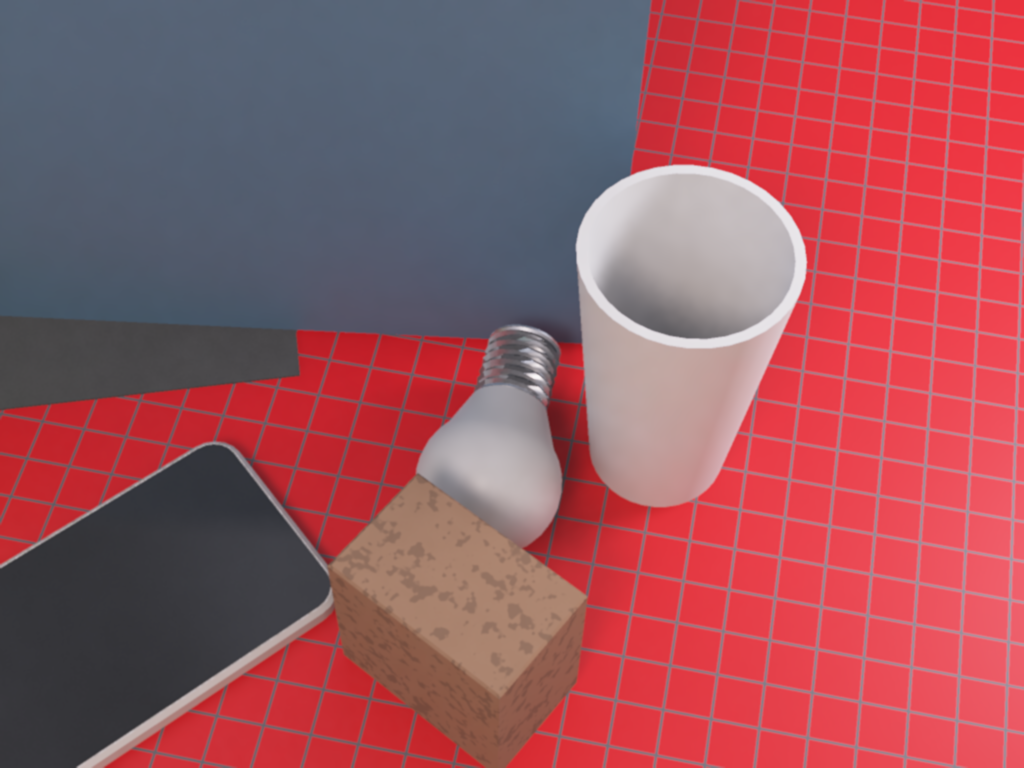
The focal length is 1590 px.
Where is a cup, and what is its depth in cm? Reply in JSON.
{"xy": [686, 286], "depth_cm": 51.3}
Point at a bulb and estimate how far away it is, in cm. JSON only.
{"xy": [503, 438], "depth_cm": 49.8}
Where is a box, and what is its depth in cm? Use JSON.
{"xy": [458, 621], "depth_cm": 44.4}
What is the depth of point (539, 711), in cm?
48.2
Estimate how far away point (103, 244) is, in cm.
53.7
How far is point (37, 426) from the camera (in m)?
0.552
